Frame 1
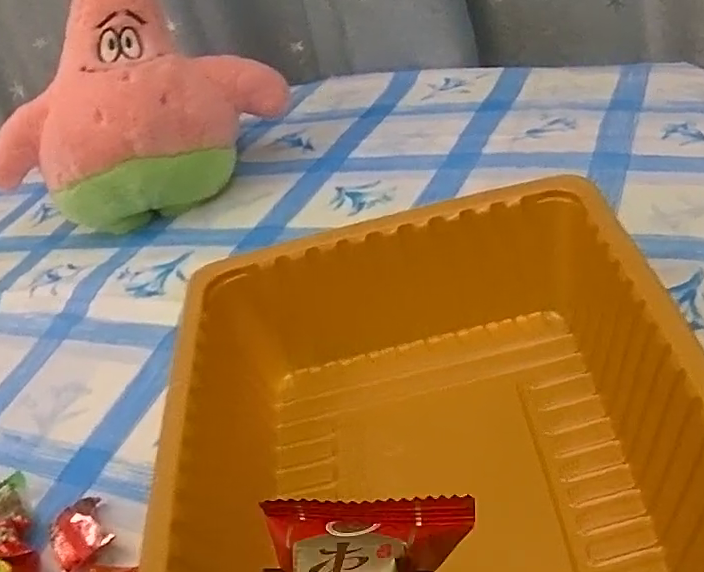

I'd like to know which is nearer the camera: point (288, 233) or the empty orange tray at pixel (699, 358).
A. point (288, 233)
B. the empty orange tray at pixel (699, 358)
B
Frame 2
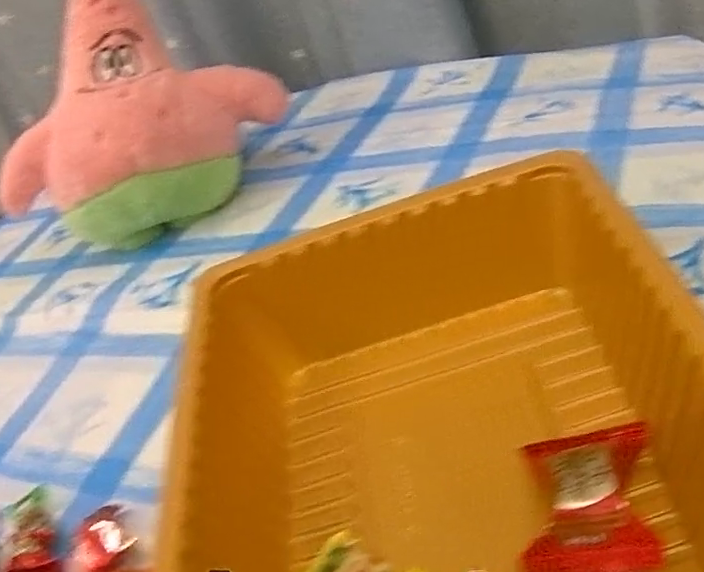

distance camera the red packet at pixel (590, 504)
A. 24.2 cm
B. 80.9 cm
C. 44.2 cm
A
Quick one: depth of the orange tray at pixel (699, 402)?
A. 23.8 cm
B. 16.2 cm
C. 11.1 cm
A
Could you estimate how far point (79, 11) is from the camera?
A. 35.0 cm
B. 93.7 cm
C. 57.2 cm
C
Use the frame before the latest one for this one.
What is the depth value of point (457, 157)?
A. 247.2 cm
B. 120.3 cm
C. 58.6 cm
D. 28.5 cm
C
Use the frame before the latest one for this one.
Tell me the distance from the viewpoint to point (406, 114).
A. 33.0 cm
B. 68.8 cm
B
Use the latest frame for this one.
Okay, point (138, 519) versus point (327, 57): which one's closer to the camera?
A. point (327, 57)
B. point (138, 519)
B
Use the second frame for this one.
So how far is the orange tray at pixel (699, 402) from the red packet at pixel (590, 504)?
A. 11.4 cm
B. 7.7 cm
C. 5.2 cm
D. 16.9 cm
C
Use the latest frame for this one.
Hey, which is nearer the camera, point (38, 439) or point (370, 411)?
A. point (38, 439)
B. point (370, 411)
B
